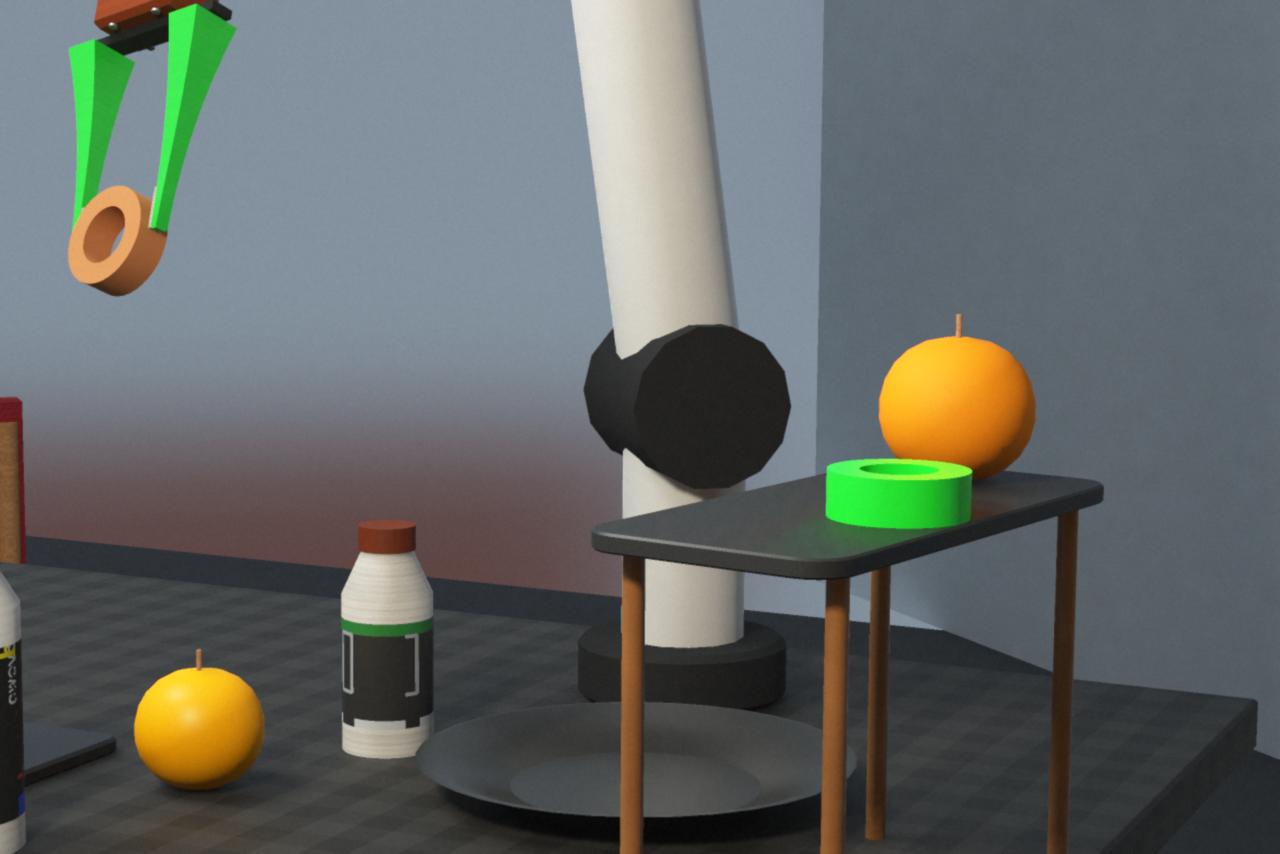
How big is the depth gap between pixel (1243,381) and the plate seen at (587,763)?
348 centimeters

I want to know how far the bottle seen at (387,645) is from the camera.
127 centimeters

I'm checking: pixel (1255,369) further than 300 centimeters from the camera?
Yes

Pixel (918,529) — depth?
96 centimeters

